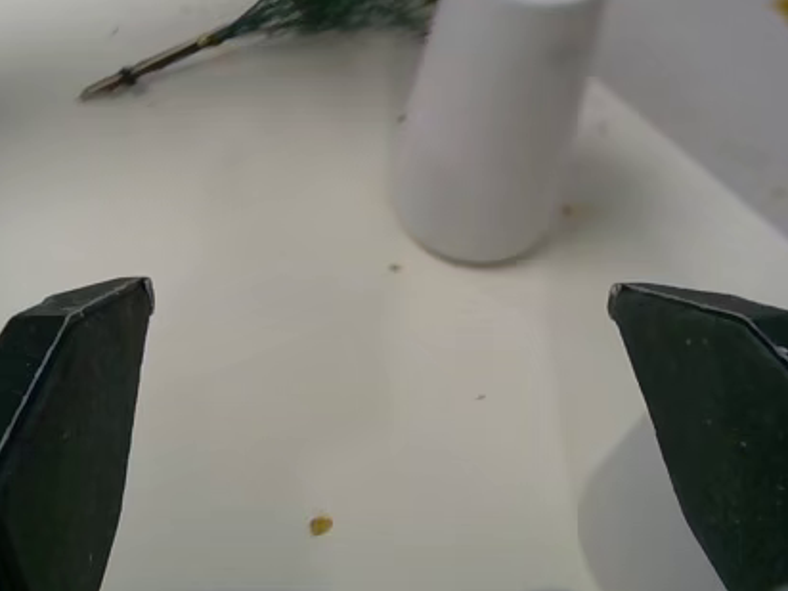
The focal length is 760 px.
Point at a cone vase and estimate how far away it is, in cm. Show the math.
Pixel: (500, 88)
Endpoints: (417, 73), (580, 110)
Size in pixels = √((580 - 417)² + (110 - 73)²) = 167 px
Real size ≈ 7.0 cm
Distance from the camera = focal length · real size / size in pixels = 760 · 7.0 / 167 = 31.9 cm
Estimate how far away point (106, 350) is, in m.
0.085
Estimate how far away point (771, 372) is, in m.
0.072
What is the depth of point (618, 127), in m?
0.428
